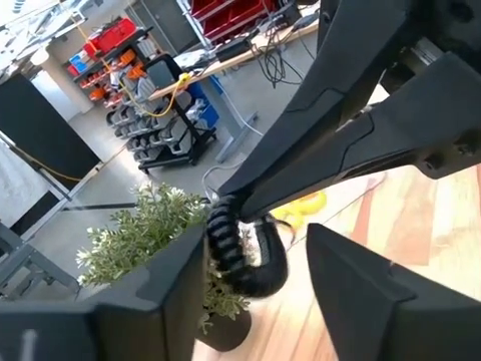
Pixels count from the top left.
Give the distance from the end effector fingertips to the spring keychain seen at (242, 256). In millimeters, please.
That's about 16 millimeters.
